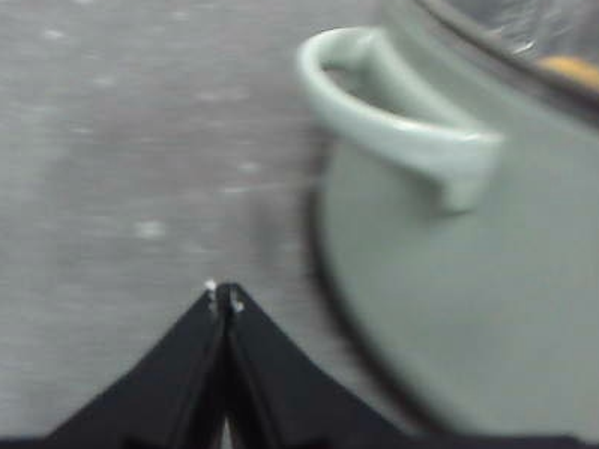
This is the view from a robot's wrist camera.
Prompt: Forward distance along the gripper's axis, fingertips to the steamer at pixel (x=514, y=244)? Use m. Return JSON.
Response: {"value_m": 0.051}

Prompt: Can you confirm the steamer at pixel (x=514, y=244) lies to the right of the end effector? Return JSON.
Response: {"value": true}

